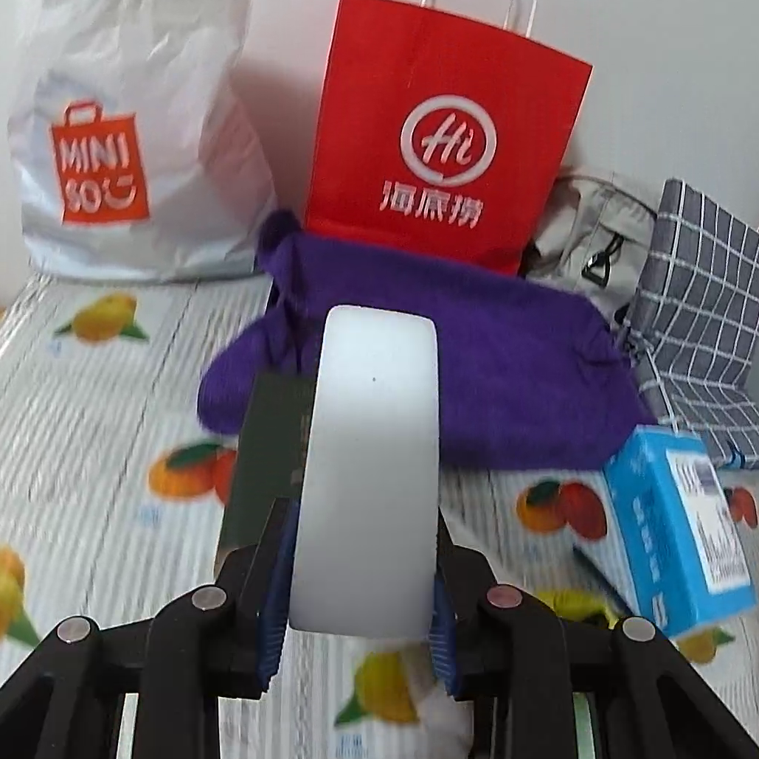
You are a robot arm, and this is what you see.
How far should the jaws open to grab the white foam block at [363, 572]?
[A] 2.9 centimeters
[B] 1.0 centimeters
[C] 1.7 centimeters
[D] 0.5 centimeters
A

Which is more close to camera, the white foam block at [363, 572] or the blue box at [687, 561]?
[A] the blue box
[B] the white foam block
B

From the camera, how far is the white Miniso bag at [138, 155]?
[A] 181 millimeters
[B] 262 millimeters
B

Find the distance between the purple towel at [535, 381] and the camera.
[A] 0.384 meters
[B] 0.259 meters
A

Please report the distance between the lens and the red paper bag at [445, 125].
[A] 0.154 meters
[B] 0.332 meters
B

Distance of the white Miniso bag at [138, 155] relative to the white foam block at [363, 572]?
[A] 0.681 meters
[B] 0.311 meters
B

